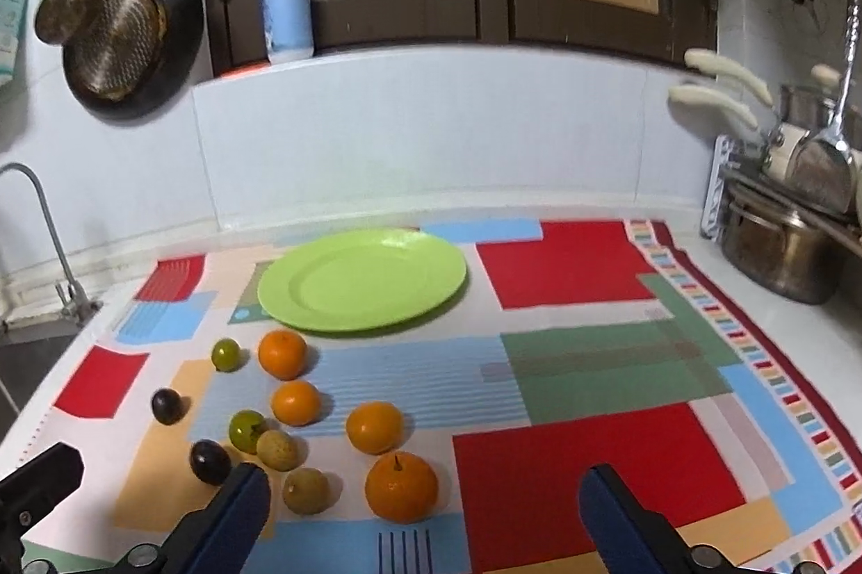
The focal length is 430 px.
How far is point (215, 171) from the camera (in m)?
0.47
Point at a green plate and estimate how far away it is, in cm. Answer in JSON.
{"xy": [346, 282], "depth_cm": 44.4}
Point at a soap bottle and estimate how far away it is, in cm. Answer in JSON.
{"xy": [280, 37], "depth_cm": 38.7}
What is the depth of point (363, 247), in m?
0.50
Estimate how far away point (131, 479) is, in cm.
24.6
